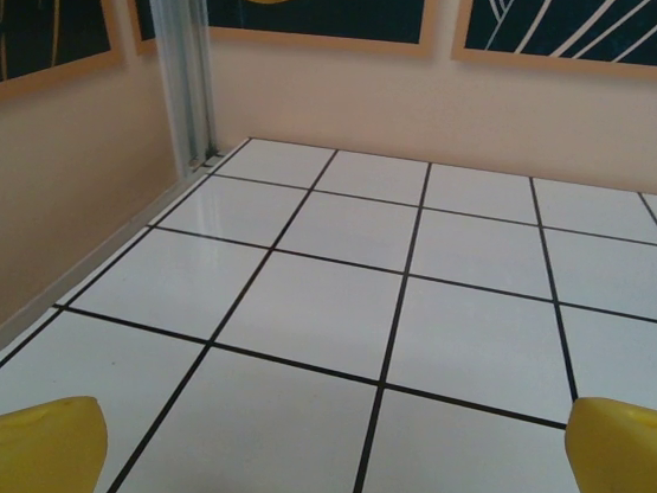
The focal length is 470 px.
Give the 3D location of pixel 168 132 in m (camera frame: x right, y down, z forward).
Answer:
(-0.172, -0.123, 0.502)

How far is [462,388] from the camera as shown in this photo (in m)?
0.246

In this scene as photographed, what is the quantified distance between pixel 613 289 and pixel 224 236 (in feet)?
0.926

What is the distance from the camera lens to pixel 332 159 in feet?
1.600

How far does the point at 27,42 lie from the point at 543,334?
0.396 meters

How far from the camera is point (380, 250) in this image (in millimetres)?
350

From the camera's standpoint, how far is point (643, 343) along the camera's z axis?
278 millimetres

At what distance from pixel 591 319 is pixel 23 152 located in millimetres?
400

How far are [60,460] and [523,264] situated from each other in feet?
1.063

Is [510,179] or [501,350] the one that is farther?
[510,179]

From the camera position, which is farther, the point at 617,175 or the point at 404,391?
the point at 617,175

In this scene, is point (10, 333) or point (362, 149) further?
point (362, 149)

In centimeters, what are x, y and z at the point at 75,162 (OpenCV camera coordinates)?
(-20.4, -6.7, 37.5)

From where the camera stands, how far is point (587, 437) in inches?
3.41

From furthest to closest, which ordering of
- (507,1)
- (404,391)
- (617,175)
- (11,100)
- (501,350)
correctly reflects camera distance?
(617,175), (507,1), (11,100), (501,350), (404,391)

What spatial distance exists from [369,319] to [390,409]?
0.215ft

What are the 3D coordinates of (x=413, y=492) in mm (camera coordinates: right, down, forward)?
(37, 105, 199)

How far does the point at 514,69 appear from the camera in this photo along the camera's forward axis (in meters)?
0.430

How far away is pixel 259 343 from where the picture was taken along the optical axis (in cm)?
26.8

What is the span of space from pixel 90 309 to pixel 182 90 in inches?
11.38

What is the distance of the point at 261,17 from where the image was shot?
46.4 centimetres

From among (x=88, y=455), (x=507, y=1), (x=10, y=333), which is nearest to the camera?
(x=88, y=455)

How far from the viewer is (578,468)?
3.53 inches
